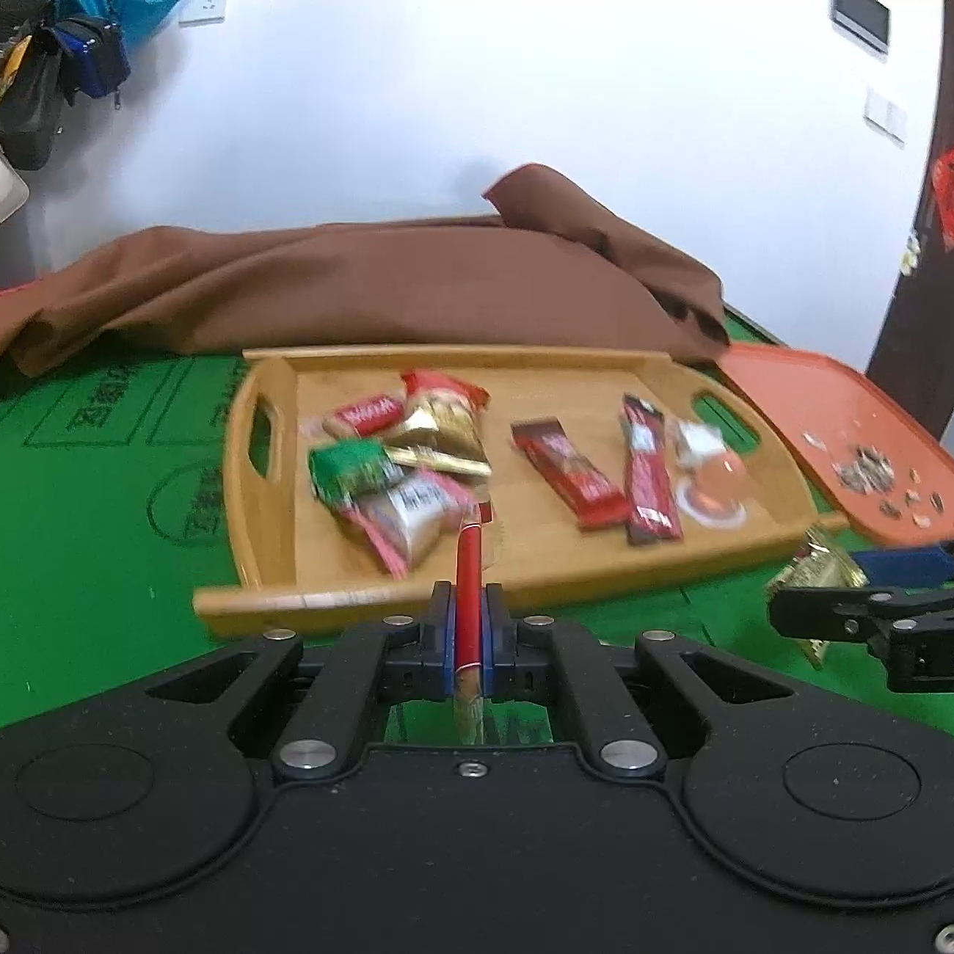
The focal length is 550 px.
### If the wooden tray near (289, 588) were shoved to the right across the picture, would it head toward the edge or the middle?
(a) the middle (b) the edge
a

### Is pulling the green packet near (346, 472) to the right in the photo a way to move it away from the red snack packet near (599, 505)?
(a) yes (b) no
b

